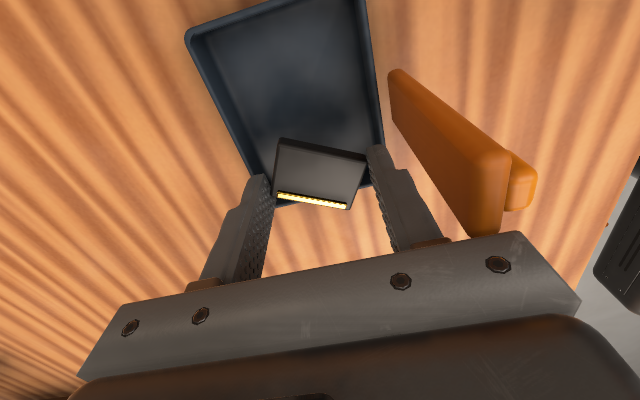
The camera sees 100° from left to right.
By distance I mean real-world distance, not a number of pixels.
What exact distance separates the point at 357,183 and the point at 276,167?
4.4 cm

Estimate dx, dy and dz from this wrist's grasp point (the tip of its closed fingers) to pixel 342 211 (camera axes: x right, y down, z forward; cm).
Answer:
(1.8, 2.3, 5.4)

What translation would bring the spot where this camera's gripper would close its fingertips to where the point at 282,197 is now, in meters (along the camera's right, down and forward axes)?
(-0.020, 0.013, -0.006)

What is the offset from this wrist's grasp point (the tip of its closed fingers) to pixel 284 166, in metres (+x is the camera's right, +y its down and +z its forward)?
(-0.017, -0.003, -0.014)

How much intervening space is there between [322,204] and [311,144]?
34mm

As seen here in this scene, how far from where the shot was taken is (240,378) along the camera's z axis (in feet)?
0.173

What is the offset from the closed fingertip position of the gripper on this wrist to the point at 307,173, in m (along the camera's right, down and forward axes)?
(-0.006, 0.000, -0.011)

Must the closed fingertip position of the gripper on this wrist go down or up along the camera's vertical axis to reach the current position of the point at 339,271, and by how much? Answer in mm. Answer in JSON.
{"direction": "down", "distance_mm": 32}

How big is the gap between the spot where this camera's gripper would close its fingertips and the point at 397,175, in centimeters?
5.2

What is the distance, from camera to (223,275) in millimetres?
95

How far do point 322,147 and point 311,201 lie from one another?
0.100 feet

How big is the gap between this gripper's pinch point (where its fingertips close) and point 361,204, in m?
0.062

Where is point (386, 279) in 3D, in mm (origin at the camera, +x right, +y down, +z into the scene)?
(15, 18, 62)

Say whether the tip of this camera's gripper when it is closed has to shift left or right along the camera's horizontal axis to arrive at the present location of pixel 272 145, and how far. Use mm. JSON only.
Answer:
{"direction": "left", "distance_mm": 29}

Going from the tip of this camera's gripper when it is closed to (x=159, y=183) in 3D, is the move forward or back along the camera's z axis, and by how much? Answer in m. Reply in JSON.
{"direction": "forward", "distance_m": 0.037}

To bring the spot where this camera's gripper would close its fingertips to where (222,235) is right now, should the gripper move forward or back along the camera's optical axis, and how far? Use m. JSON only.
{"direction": "back", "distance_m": 0.039}

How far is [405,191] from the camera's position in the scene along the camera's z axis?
0.105m

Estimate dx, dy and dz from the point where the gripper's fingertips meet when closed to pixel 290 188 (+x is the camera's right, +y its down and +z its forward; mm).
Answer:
(-15, 8, -6)

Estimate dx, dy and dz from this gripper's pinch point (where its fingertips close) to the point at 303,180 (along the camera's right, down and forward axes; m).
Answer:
(-0.008, 0.004, -0.009)

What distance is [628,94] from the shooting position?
15.9cm
